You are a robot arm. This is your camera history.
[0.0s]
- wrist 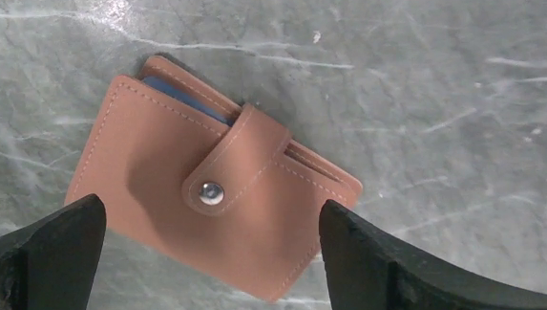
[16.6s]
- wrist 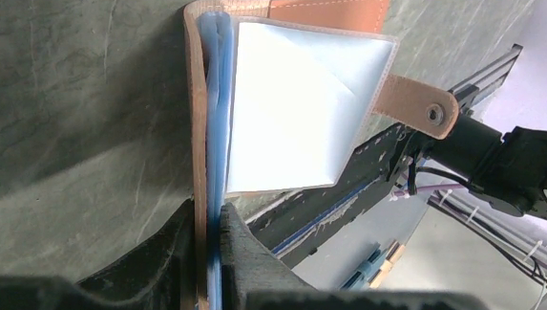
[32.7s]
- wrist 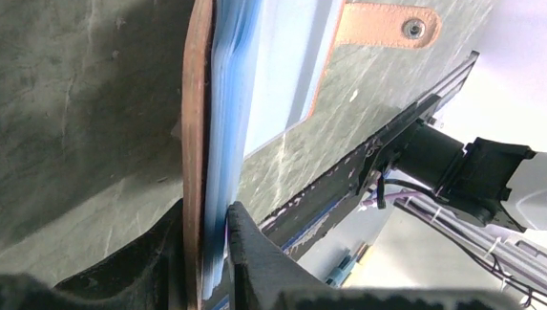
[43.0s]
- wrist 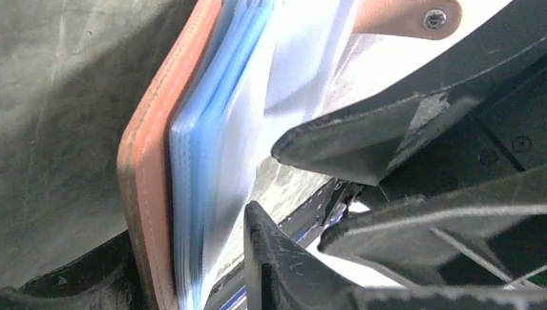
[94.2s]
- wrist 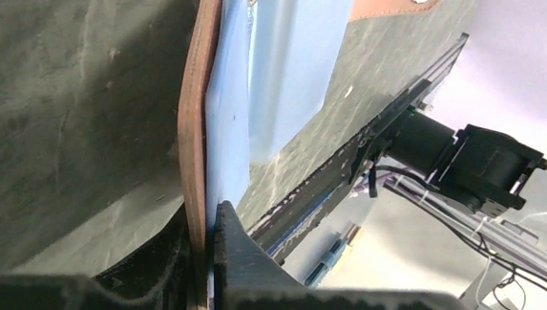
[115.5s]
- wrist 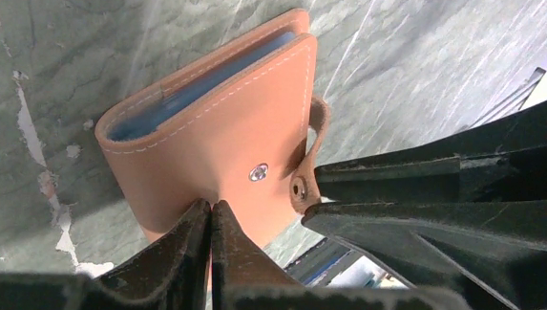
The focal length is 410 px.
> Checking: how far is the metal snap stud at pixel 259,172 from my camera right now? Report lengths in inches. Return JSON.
{"value_in": 6.1}
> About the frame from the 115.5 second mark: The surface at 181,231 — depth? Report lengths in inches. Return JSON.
{"value_in": 4.2}
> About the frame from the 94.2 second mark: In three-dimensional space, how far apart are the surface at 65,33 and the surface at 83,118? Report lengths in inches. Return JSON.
{"value_in": 1.0}
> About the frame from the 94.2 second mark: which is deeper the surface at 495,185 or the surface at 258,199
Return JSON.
{"value": "surface at 495,185"}
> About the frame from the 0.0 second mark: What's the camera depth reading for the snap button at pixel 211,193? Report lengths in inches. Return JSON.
{"value_in": 6.4}
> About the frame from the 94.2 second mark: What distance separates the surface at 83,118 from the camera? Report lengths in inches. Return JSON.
{"value_in": 4.2}
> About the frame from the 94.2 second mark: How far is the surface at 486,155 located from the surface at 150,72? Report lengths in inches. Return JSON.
{"value_in": 16.7}
